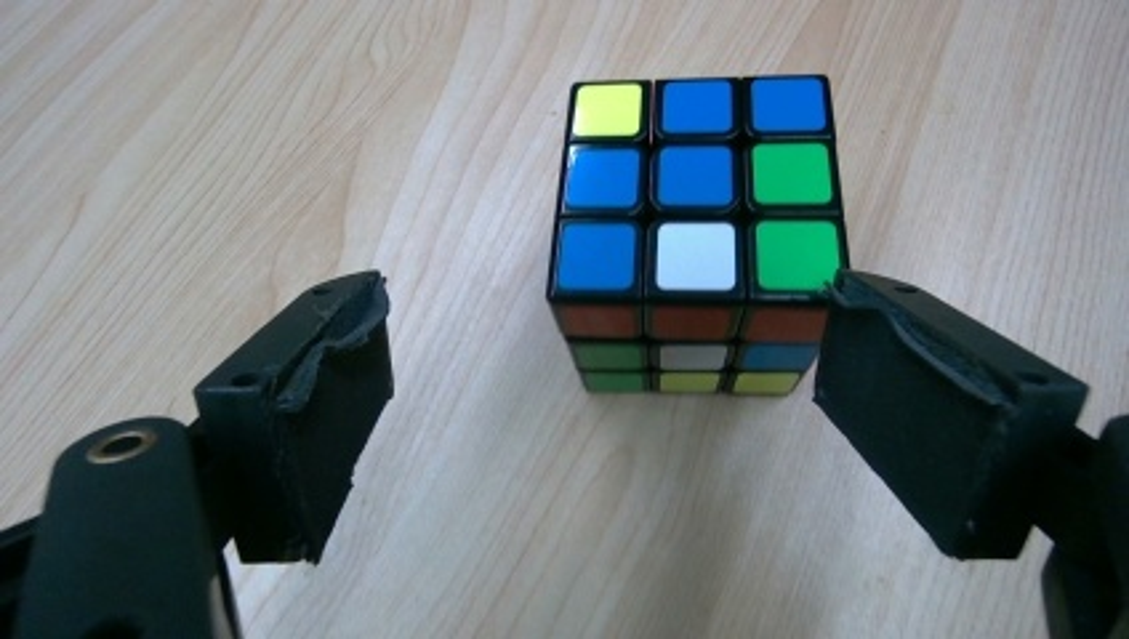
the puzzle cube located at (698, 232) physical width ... 2 inches.
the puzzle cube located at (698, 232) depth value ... 4 inches.
